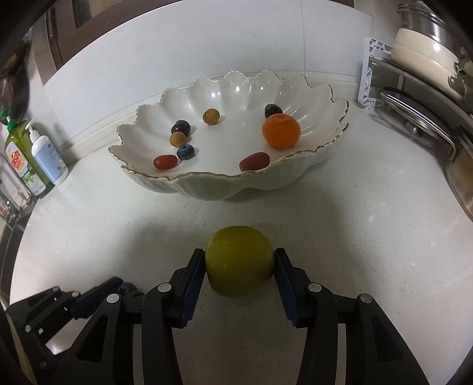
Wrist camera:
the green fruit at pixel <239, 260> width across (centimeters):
4.1
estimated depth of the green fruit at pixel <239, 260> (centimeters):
9.7
